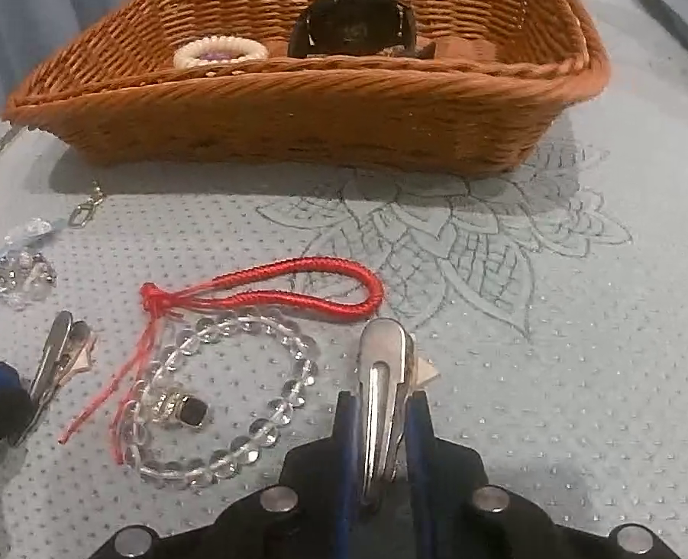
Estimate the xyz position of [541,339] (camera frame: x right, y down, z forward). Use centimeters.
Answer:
(6.1, 1.9, 13.7)

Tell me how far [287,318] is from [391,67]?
8.8 cm

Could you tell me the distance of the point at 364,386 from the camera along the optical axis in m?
0.12

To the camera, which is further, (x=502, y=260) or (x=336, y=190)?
(x=336, y=190)

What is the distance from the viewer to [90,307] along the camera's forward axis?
0.17 meters

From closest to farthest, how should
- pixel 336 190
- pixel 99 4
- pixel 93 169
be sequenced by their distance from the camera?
pixel 336 190
pixel 93 169
pixel 99 4

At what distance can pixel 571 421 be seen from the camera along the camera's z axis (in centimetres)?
11.9

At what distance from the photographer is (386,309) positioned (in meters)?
0.15

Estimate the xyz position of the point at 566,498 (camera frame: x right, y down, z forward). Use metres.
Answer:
(0.058, 0.058, 0.105)

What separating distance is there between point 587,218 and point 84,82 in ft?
0.93

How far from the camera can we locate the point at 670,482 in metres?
0.10

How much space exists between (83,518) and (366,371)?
10.1 centimetres

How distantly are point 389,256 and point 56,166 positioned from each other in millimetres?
230

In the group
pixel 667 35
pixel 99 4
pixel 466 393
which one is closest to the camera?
pixel 466 393

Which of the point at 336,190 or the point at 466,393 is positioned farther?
the point at 336,190

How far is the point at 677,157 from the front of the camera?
19.7 centimetres

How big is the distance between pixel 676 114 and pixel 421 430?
0.27m

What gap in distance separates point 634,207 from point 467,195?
7.5cm

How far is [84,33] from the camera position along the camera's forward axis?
0.24m

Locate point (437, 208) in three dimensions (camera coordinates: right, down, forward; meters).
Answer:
(0.036, -0.028, 0.180)

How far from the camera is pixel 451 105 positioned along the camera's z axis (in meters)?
0.14

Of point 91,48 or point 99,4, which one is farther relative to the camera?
point 99,4

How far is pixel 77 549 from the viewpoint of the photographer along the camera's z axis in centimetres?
11.0
